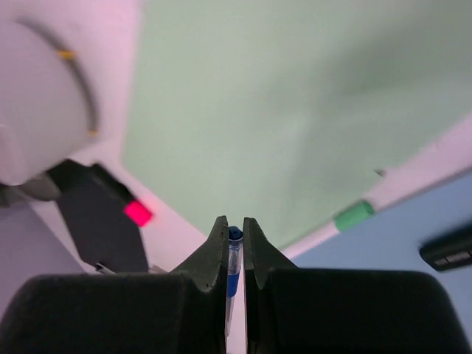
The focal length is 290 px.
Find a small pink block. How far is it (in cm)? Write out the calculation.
Pixel: (136, 212)
Edges: (128, 204), (147, 221)
Size in the image = √((147 - 128)² + (221 - 204)²) = 25 px
Actual size ≈ 3.3 cm
Depth = focal length · actual size / size in the image = 290 · 3.3 / 25 = 38.3 cm
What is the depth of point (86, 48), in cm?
27.3
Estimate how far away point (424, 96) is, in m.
0.16
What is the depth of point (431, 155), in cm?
17.8
